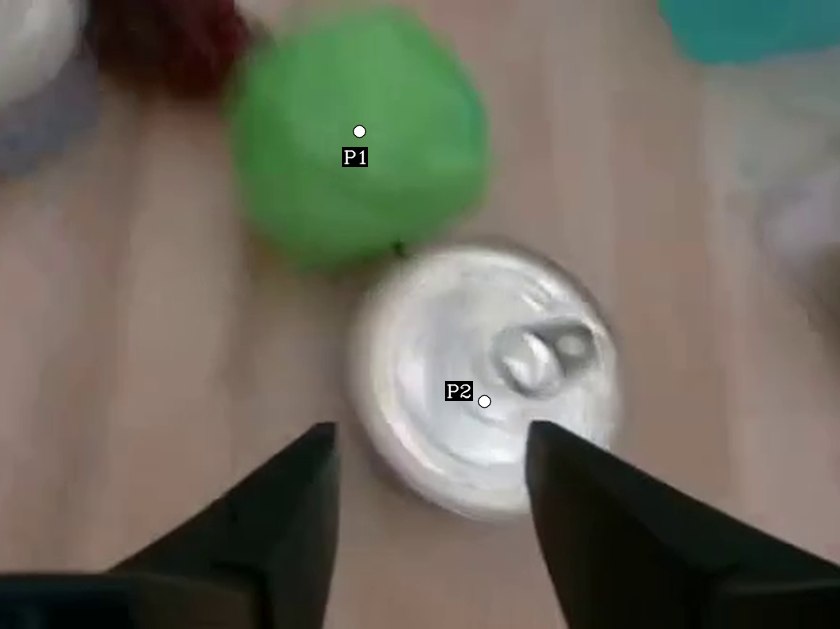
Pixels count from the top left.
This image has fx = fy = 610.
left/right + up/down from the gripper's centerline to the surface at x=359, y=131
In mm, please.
14 mm left; 51 mm up.
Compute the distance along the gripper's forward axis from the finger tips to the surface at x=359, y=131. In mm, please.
Around 81 mm.
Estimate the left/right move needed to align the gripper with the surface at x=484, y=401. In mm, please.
24 mm right.
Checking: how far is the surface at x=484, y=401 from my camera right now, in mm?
Around 191 mm.
